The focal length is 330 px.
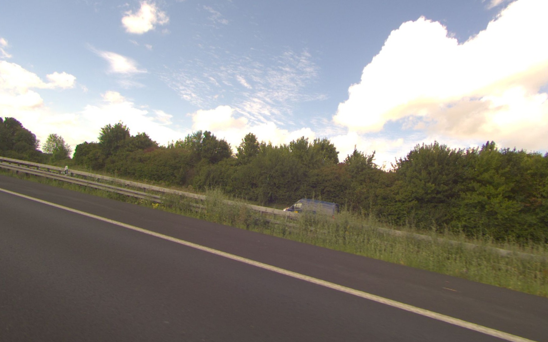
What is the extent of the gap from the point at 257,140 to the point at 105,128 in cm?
3281

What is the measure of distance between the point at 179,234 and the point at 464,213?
3591 cm

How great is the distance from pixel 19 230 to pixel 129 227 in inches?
91.5

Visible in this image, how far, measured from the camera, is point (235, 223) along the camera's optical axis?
517 inches

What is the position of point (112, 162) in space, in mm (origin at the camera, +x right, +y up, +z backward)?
(-28520, 1298, -59725)

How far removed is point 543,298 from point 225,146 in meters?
51.0

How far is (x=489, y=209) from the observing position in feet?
115

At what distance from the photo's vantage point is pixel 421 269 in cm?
773

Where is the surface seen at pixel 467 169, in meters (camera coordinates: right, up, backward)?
(23.23, 0.15, -38.38)

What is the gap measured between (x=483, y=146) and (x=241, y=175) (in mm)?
33633

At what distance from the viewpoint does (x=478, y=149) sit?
3821 centimetres

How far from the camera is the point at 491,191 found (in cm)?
3522

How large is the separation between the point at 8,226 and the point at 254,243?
17.3ft

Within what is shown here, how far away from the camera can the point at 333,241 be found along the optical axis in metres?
10.4

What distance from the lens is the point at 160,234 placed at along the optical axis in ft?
27.4

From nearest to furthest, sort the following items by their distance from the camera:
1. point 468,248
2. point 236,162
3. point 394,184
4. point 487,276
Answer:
point 487,276
point 468,248
point 394,184
point 236,162

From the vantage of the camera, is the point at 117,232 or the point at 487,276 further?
the point at 487,276

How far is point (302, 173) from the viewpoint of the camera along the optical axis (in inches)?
1863

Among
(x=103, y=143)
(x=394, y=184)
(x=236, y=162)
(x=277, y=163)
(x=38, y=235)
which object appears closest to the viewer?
(x=38, y=235)

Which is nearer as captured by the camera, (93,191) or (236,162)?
(93,191)

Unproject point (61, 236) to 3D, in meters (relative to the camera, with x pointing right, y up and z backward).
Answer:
(-4.21, -1.26, -6.69)

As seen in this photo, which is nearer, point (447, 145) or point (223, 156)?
point (447, 145)

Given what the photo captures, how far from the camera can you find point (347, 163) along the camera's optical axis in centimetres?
4713
